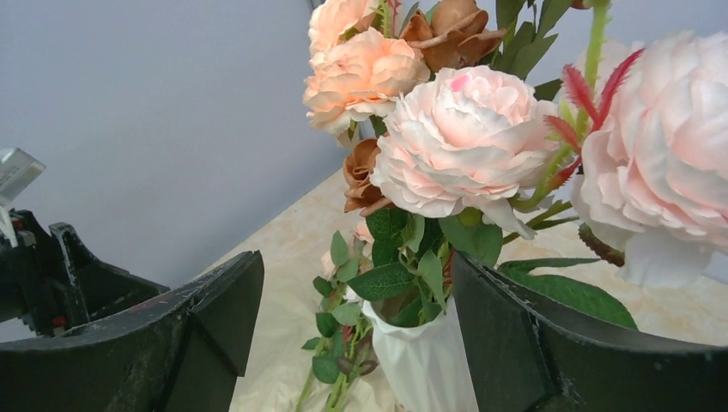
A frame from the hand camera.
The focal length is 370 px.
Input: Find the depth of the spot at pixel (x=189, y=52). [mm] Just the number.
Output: 577
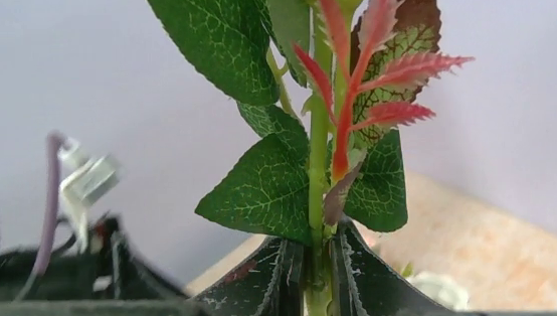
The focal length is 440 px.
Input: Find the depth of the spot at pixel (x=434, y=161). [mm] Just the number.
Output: 773
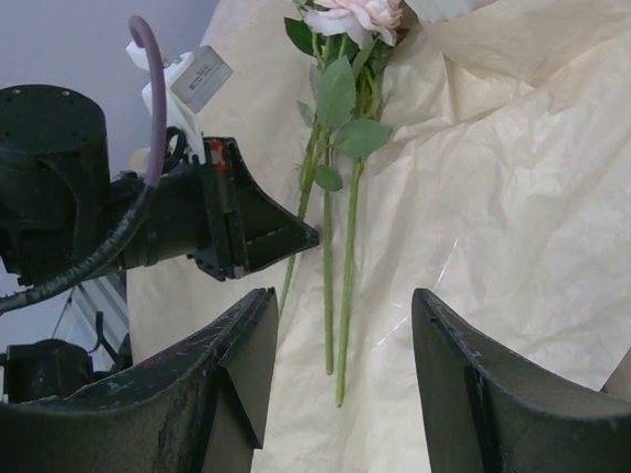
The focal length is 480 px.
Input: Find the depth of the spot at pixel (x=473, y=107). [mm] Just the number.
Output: 333
